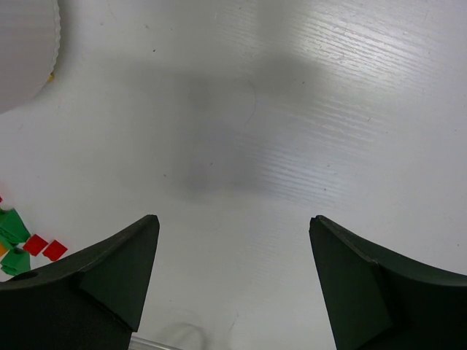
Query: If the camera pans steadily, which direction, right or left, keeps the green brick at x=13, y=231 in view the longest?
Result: Left.
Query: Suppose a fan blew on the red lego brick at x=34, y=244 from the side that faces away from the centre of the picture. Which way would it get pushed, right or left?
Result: Right.
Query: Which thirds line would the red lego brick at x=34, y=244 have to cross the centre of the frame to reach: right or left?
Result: Right.
